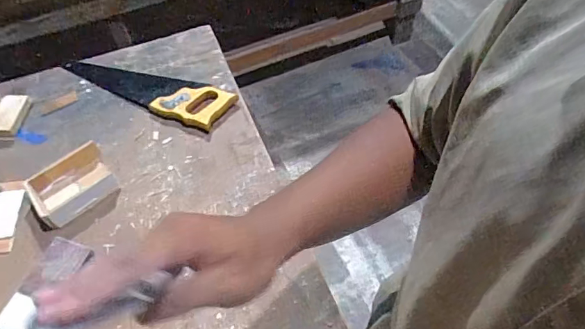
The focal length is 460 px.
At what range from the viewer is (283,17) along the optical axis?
177.3 centimetres

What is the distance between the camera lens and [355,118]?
6.342 feet

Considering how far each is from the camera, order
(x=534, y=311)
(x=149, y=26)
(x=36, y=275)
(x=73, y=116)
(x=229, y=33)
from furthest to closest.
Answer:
(x=229, y=33) > (x=149, y=26) > (x=73, y=116) > (x=36, y=275) > (x=534, y=311)

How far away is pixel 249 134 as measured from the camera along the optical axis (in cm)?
85.0

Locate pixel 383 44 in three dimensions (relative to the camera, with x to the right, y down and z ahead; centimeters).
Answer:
(39.6, -52.3, 200.6)

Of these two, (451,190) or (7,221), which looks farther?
(7,221)

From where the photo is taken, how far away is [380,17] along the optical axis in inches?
75.34

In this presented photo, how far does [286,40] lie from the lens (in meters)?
1.876

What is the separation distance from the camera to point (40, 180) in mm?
791

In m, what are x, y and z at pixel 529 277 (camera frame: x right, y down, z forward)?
(0.125, 0.060, 0.242)

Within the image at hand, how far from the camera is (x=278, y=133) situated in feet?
6.000

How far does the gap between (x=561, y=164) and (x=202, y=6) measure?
1.519 m

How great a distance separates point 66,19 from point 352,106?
1.111 metres

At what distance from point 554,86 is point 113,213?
0.695 metres

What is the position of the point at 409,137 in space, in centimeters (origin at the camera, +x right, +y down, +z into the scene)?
(10.8, -2.5, 42.3)

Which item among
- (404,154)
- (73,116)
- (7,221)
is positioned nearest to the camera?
(404,154)

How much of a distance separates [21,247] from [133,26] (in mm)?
980

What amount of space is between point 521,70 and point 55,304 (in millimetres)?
312

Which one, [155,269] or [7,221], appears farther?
[7,221]

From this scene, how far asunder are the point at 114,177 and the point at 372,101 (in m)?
1.370

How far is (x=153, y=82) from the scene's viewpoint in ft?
3.108

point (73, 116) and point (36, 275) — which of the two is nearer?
point (36, 275)

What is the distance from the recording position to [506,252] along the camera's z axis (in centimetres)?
26.4
